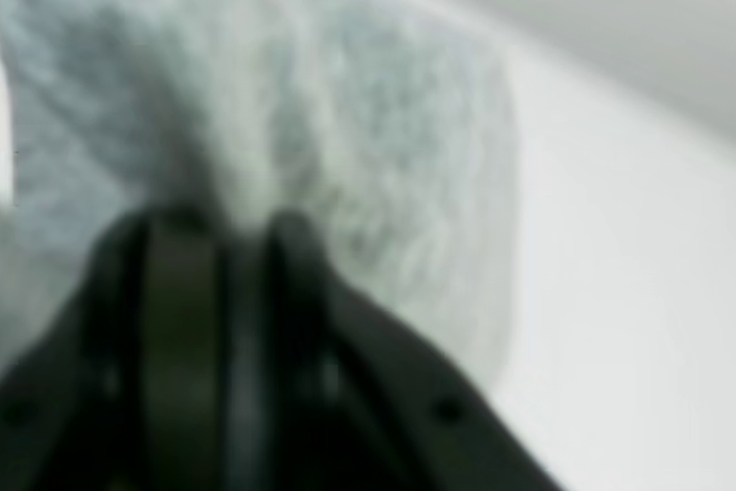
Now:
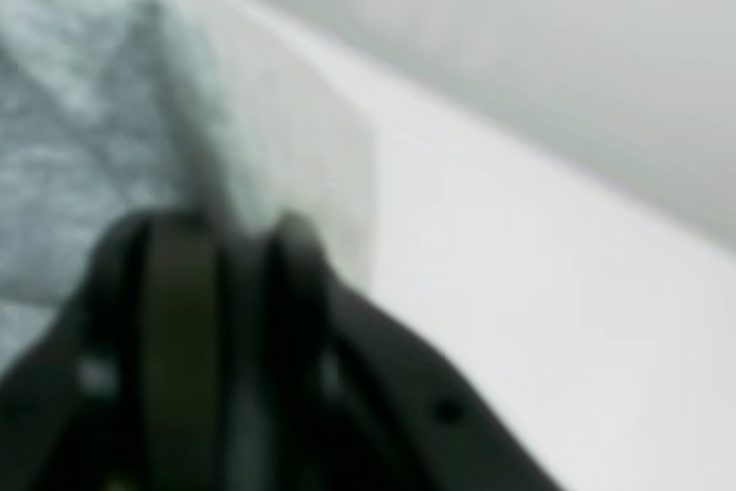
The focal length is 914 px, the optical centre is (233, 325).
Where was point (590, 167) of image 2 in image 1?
[584, 51]
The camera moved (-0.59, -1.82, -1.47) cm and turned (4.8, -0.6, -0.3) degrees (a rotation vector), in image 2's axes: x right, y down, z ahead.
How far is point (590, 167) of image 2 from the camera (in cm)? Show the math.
Same point in image 1: (584, 51)
Lens distortion: small
Corrected for the turn = (584, 51) rotated by (-4.8, 0.6, 0.3) degrees = (589, 133)
Shift in y = 133 - 167 = -34 px
Pixels from centre = 133 - 325 = -192 px
Depth = (focal length × move down - pixels from centre × move ahead) / shift = (914 × (-1.82) - (-192) × (-1.47)) / (-34) = (-1663.48 - 282.24) / (-34) = -1945.72 / (-34) = 57.2 cm
